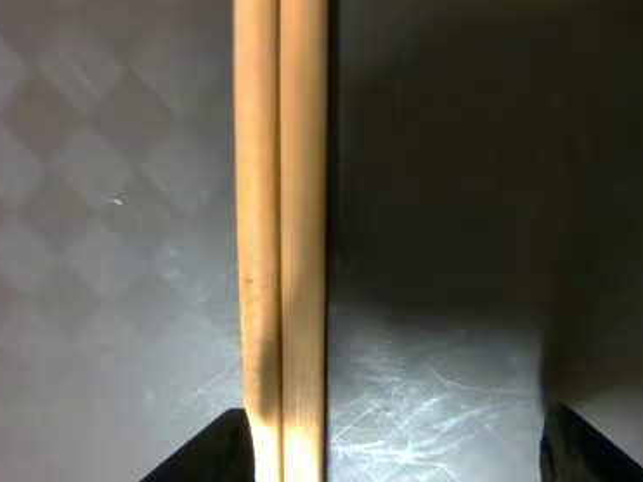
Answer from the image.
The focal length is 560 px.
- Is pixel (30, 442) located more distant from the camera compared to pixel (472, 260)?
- yes
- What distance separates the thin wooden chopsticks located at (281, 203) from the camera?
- roughly 97 millimeters
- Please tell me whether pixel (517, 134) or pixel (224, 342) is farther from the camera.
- pixel (224, 342)
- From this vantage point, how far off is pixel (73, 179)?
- roughly 108 millimeters
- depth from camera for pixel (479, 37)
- roughly 86 millimeters
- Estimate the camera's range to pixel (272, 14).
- roughly 91 millimeters
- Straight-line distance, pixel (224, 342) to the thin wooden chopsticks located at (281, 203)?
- roughly 31 millimeters
